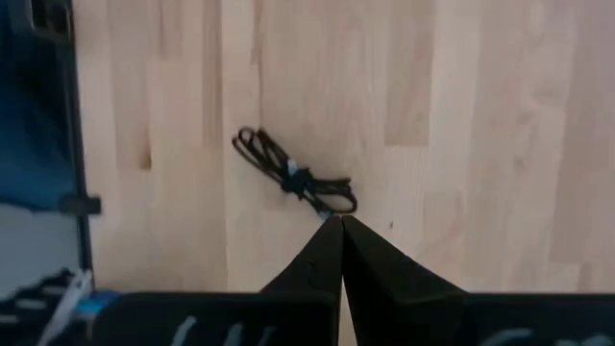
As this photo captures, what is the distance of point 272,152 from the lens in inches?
13.81

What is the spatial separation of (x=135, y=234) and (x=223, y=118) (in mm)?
189

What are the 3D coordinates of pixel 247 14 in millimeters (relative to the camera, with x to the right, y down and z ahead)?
(-68, -177, 343)

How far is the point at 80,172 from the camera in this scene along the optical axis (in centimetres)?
39.0

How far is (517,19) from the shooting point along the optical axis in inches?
12.42

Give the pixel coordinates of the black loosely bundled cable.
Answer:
[292, 177]

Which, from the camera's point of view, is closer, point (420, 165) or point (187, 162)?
point (420, 165)

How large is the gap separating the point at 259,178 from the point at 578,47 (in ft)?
1.187

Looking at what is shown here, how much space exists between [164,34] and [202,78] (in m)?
0.066

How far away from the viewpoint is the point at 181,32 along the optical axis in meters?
0.353

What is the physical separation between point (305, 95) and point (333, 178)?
99 millimetres

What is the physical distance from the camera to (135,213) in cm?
39.0

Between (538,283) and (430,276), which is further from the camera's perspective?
(538,283)

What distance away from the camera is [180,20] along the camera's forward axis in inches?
13.82

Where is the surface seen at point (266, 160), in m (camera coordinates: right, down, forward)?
(-0.048, -0.015, 0.354)

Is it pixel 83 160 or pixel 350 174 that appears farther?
pixel 83 160

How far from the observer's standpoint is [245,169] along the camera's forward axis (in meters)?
0.367

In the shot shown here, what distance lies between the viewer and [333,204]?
361 mm
